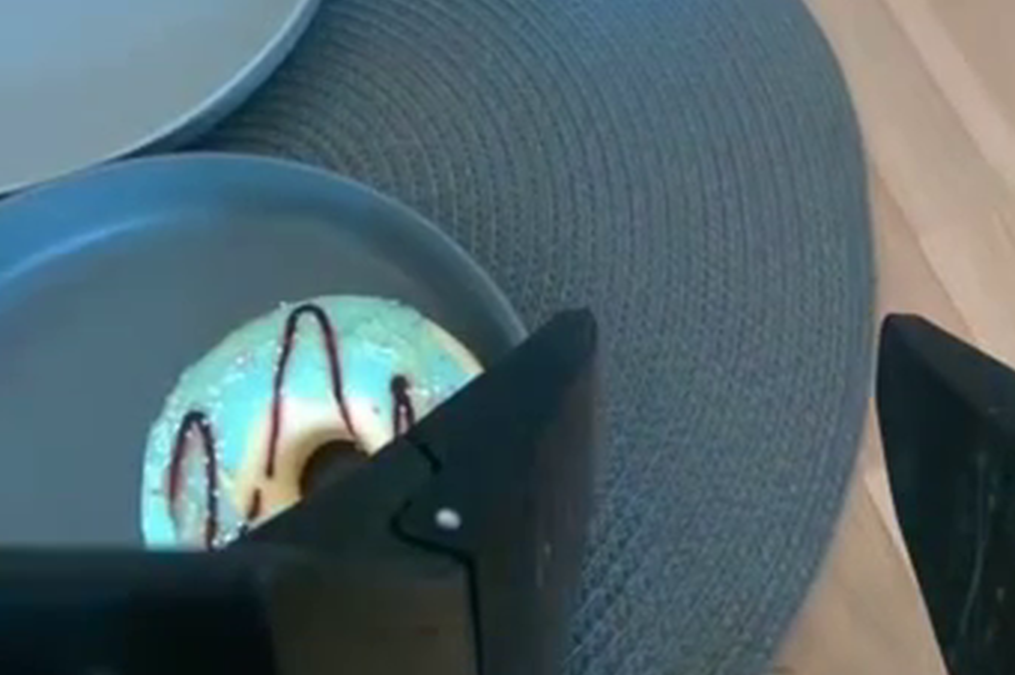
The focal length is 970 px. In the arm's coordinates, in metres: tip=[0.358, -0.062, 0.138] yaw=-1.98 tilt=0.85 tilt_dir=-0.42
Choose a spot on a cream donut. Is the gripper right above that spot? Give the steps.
Cream donut: pixel (332, 368)
Where the gripper would land: (692, 575)
Gap right in the picture ≈ -0.082 m
Gap up in the picture ≈ 0.039 m
Picture right, in the arm's axes = (cos(yaw), sin(yaw)) = (cos(-1.98), sin(-1.98)) = (-0.398, -0.917)
Picture up, in the arm's axes = (-sin(yaw), cos(yaw)) = (0.917, -0.398)
Move = gap right · picture right + gap up · picture up = -0.082 · (-0.398, -0.917) + 0.039 · (0.917, -0.398) = (0.068, 0.060) m
New position = tip + move = (0.358, -0.062) + (0.068, 0.060) = (0.426, -0.002) m
Distance to move = √(0.068² + 0.060²) = 0.091 m
Lined up (within 0.02 m)? 0.091 ≥ 0.02, so no
